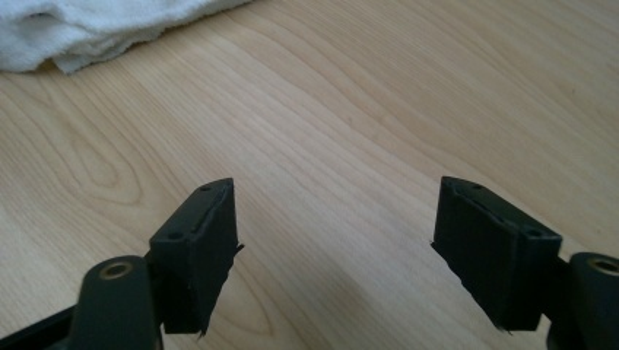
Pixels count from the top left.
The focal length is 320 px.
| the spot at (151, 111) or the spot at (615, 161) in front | the spot at (151, 111) |
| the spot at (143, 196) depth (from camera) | 0.14 metres |
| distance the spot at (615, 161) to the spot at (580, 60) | 0.09 metres |
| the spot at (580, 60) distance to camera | 0.23 metres |
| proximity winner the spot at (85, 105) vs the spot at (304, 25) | the spot at (85, 105) |
